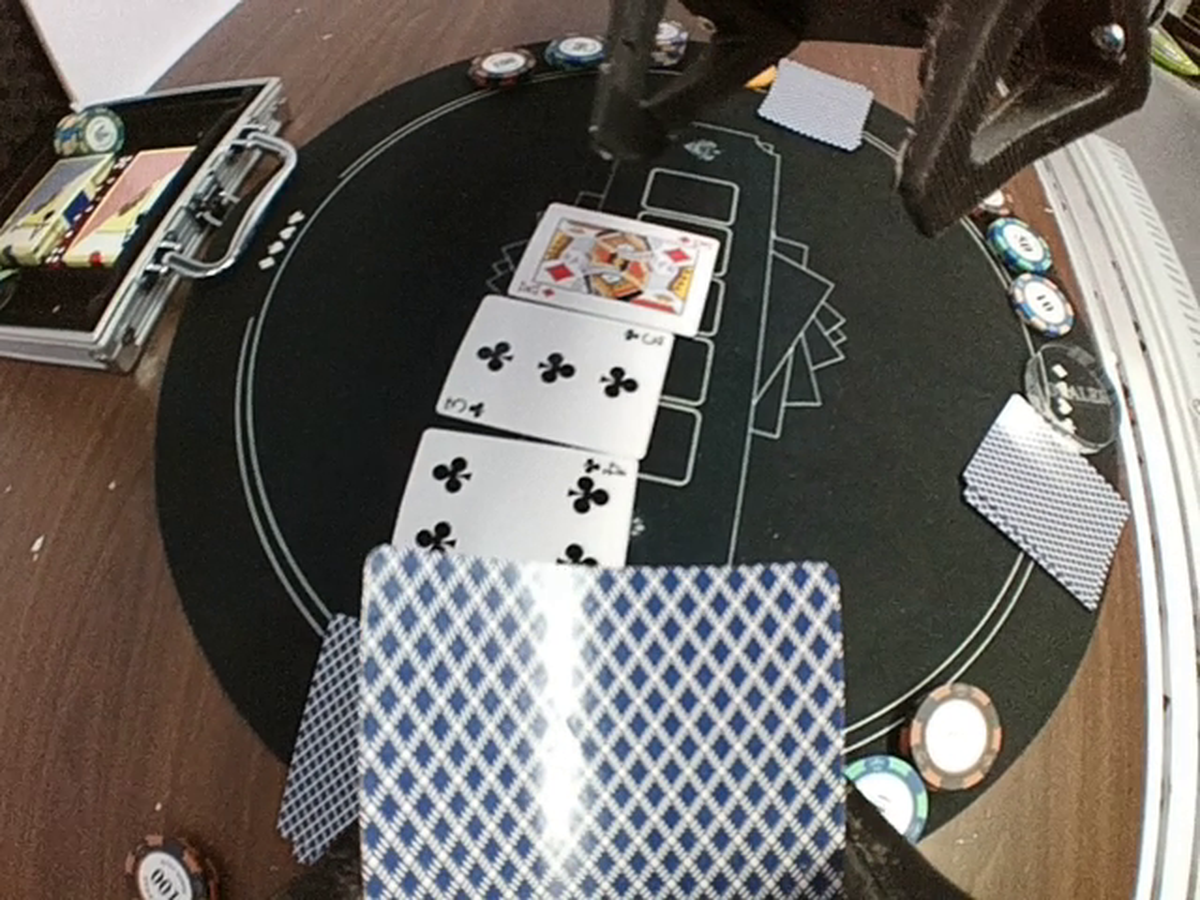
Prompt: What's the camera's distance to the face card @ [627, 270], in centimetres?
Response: About 27.7 centimetres

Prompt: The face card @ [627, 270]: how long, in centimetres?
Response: About 8.5 centimetres

